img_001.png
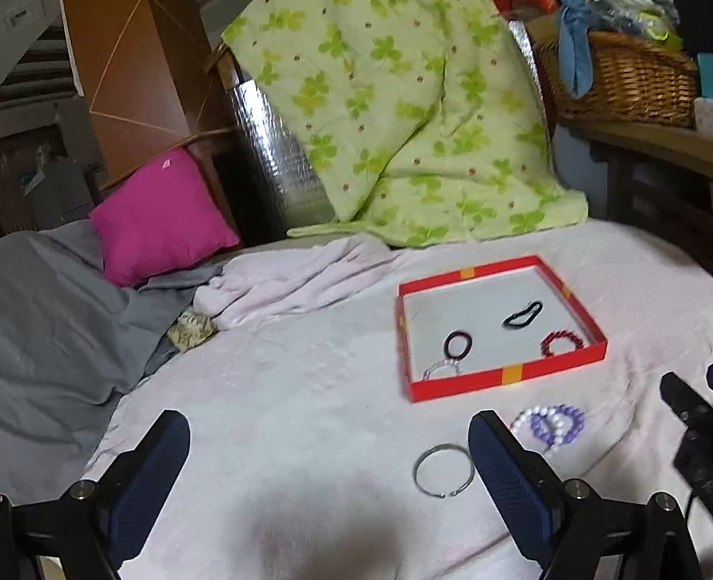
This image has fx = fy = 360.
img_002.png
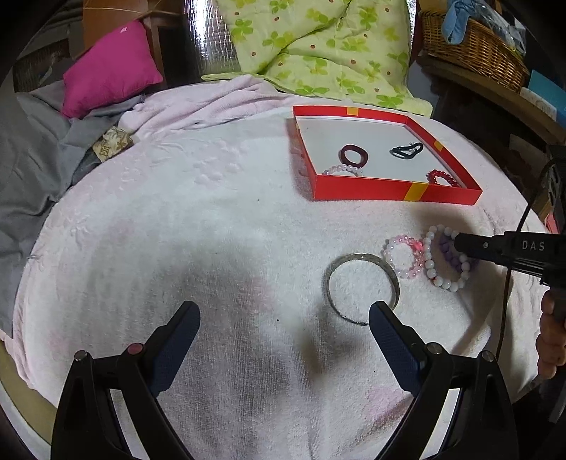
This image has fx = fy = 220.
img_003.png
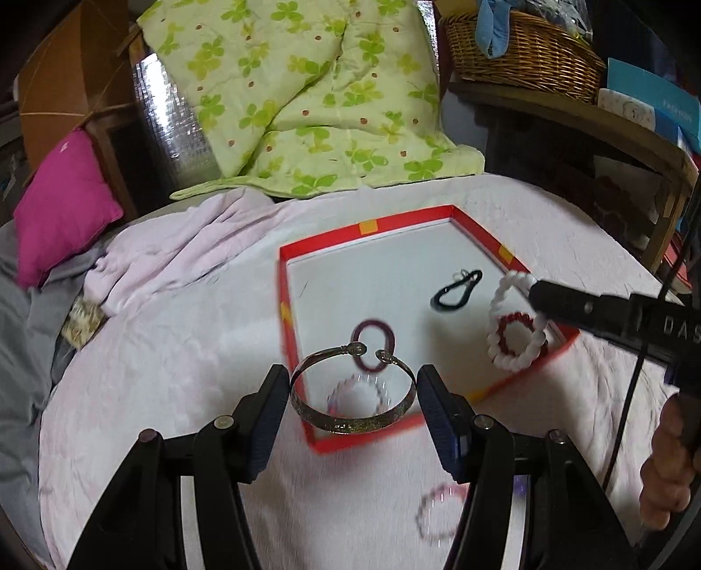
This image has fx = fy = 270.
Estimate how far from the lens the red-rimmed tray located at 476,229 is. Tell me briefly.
That's 13.5 in.
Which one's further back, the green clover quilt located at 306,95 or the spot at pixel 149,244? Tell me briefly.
The green clover quilt located at 306,95 is deeper.
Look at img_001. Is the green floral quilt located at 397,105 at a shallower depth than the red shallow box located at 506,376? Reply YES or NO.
NO.
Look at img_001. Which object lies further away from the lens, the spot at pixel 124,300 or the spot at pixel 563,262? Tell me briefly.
I'd go with the spot at pixel 124,300.
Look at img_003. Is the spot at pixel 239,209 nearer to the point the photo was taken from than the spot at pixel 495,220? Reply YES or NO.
NO.
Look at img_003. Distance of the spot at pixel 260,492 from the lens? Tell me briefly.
The depth is 6.4 in.
